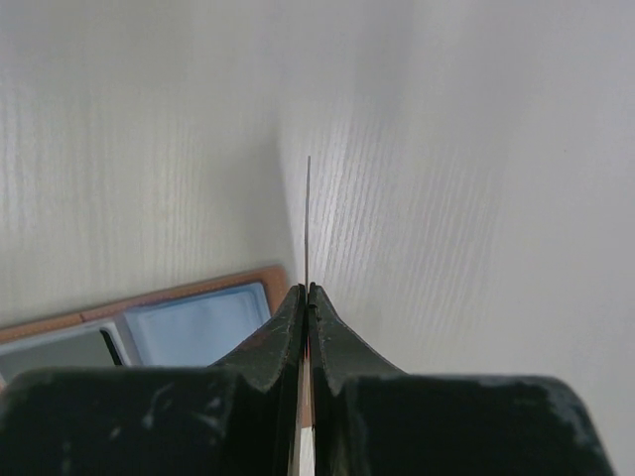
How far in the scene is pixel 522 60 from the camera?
195mm

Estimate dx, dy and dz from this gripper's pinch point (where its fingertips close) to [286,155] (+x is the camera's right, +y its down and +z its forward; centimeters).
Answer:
(-1.1, -6.2, 3.9)

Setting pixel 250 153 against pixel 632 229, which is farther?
pixel 632 229

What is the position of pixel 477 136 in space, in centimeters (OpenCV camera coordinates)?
(8.4, -5.5, 20.2)

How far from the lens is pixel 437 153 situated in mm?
201

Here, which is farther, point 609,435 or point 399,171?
point 609,435

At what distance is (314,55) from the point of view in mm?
178

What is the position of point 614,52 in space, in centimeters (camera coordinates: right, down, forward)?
(15.7, -10.0, 20.3)

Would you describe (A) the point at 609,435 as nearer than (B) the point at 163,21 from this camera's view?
No

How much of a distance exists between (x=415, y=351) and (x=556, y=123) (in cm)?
15.1

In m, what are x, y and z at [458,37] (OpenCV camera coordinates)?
(0.069, -0.099, 0.186)

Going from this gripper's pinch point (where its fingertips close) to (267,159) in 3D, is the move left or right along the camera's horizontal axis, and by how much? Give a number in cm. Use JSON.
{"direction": "left", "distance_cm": 2.0}

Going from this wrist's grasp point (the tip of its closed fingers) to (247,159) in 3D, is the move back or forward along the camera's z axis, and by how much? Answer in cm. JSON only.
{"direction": "forward", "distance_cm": 3.7}

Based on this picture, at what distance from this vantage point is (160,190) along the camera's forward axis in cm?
18.3

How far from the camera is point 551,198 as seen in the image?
221mm

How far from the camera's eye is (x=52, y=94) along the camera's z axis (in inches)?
6.47

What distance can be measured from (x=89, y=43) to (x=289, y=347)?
0.518 feet

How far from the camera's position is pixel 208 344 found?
206mm

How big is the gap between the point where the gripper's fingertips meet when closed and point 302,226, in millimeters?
58

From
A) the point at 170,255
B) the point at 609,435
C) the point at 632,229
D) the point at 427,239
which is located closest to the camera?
the point at 170,255

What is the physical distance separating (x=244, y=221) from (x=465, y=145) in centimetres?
12.1

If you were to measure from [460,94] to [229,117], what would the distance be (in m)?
0.115

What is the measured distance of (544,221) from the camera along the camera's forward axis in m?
0.225

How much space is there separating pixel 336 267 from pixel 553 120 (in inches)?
5.55

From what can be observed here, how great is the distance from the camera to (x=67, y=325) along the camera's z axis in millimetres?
192

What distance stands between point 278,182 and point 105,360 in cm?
12.9

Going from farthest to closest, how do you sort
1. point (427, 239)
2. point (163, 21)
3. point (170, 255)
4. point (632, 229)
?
point (632, 229)
point (427, 239)
point (170, 255)
point (163, 21)
